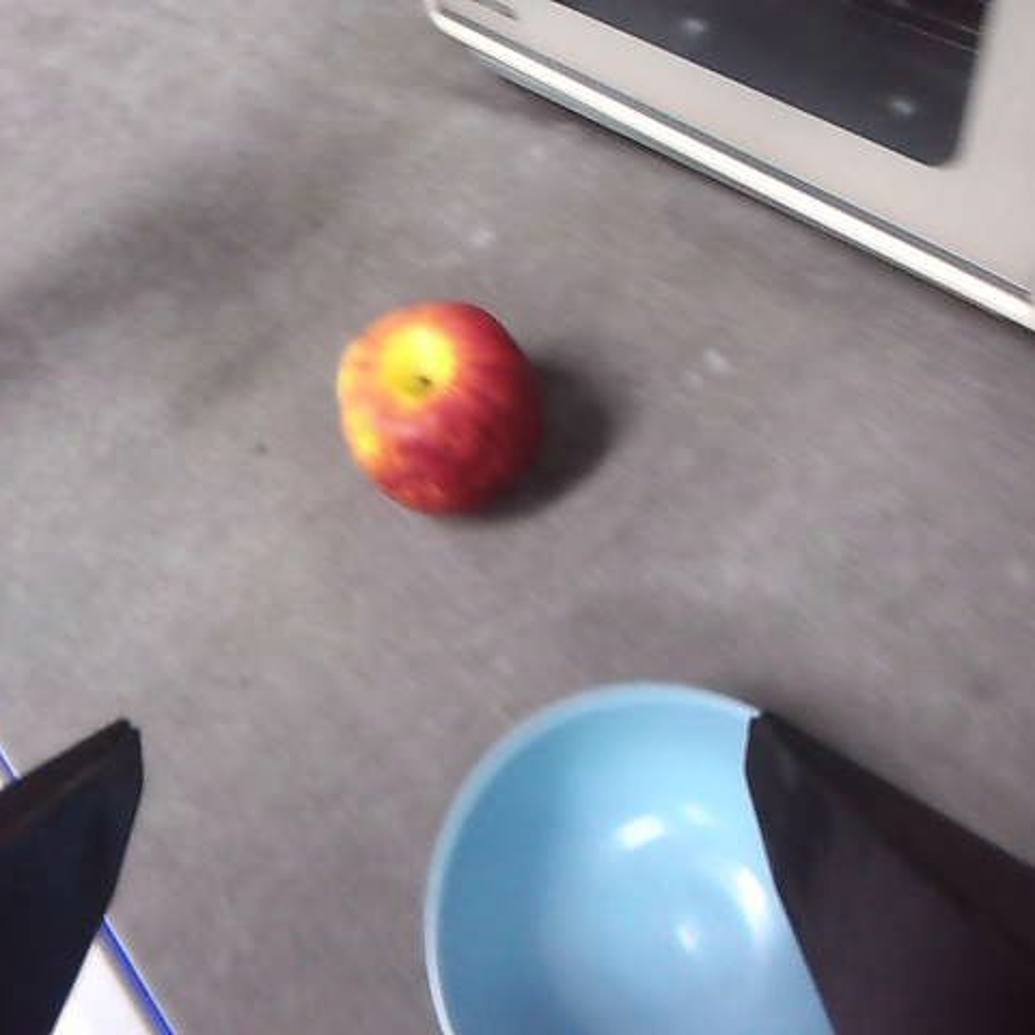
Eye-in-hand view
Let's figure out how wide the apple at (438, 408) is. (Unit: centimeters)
7.1
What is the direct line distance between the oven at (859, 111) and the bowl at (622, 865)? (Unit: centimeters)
24.8
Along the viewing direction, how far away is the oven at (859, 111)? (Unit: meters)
0.311
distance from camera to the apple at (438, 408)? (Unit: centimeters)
32.6
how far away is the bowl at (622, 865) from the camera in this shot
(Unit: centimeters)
29.3
